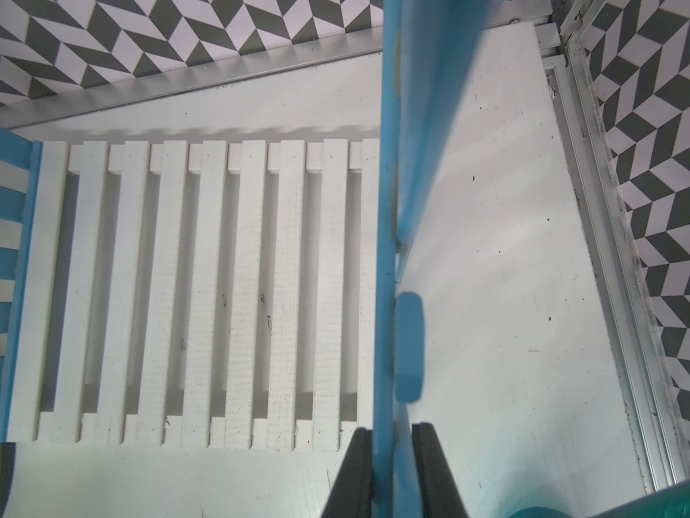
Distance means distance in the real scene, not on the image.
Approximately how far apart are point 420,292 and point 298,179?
0.442 feet

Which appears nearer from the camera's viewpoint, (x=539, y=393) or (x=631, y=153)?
(x=539, y=393)

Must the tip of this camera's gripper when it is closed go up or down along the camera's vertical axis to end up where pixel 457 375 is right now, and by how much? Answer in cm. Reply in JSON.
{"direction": "down", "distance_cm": 3.2}

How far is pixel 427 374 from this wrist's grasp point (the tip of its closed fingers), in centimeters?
14.3

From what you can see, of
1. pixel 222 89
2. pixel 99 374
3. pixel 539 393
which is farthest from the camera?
pixel 222 89

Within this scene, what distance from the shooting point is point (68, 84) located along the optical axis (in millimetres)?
278

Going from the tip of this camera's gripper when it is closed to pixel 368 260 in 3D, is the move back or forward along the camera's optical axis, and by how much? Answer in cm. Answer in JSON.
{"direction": "forward", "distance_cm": 14.1}

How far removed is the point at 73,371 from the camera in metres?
0.241

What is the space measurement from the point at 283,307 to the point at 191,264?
87mm

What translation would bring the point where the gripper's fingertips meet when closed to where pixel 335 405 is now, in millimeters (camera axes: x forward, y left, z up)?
(125, 17, -51)

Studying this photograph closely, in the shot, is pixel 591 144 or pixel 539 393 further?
pixel 591 144

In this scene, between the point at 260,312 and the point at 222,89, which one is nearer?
the point at 260,312

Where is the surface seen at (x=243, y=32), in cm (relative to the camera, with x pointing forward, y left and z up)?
(25.8, 8.7, 18.2)

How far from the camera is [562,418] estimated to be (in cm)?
21.0

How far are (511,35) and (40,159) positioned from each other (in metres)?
0.426

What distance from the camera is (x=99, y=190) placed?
260mm

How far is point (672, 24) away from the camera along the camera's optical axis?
0.216m

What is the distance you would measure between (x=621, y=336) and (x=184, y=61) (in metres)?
0.446

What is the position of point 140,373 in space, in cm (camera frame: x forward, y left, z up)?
(23.9, 16.3, -8.6)

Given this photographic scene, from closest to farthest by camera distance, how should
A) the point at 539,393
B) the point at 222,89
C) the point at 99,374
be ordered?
the point at 539,393 < the point at 99,374 < the point at 222,89

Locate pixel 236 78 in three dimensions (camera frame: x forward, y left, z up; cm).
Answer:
(26.9, 9.7, 15.1)

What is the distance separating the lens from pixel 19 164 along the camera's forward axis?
250 mm

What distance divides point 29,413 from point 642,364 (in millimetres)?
512

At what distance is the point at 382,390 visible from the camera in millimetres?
71

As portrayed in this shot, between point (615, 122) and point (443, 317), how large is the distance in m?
0.248

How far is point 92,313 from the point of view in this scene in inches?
9.81

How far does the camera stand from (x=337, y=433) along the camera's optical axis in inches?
8.57
